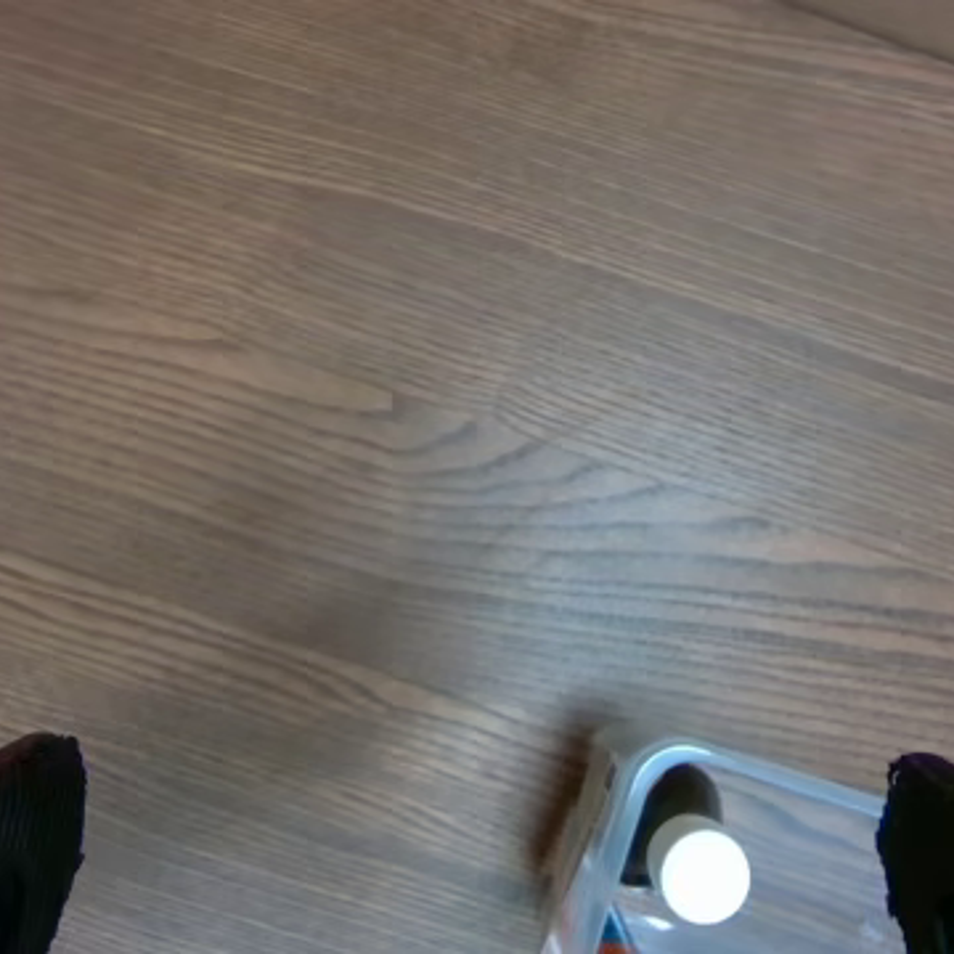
Determine whether the white cap is within 30 centimetres of the end-effector fingertips.
A: No
B: Yes
B
